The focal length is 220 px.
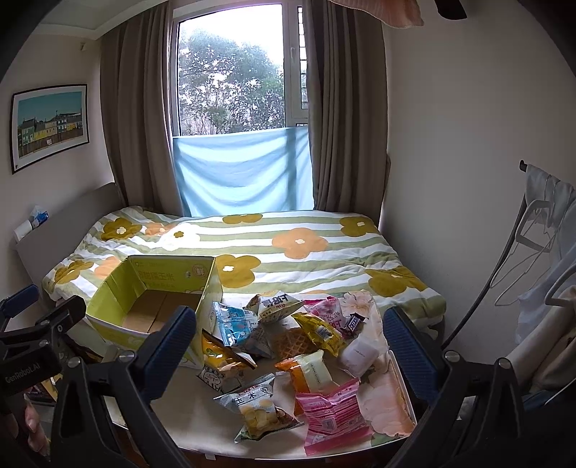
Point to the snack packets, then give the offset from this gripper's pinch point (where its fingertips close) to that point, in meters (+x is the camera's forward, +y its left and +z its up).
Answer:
(288, 363), offset (0.241, 0.001, -0.181)

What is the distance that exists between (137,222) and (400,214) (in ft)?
5.875

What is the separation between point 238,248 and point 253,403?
92.6cm

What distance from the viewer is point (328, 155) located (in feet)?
4.520

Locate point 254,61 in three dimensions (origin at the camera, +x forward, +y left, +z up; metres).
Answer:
(1.207, 0.255, 1.379)

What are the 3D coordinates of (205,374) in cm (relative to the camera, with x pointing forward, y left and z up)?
(32.5, 14.7, -22.8)

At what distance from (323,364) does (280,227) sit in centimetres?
101.2

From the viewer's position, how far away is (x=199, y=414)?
0.304 metres

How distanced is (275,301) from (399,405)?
0.345 meters

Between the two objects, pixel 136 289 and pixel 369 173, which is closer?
pixel 136 289

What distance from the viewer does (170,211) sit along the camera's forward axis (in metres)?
1.651

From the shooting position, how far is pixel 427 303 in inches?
25.87

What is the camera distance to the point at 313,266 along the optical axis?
1.022 meters

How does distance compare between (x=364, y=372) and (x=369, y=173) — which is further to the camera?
(x=369, y=173)

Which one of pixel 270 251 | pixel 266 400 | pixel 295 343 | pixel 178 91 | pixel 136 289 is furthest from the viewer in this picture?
pixel 178 91

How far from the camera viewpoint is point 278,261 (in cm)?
105.5

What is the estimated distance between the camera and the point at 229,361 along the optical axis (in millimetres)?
338

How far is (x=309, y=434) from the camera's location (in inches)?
10.49
